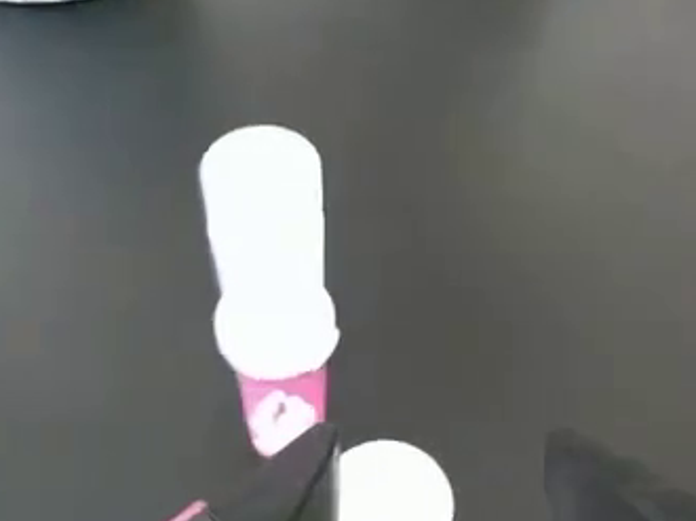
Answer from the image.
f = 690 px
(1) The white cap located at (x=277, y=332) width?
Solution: 0.019 m
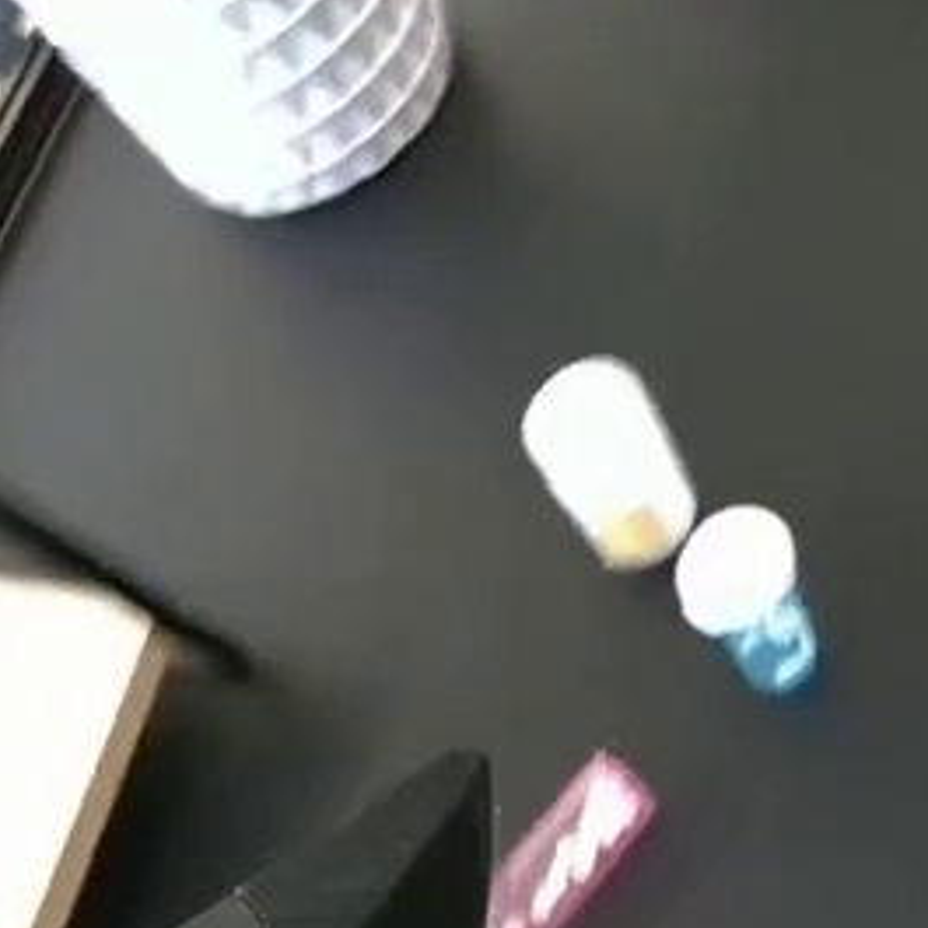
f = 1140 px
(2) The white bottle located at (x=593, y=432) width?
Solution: 0.033 m
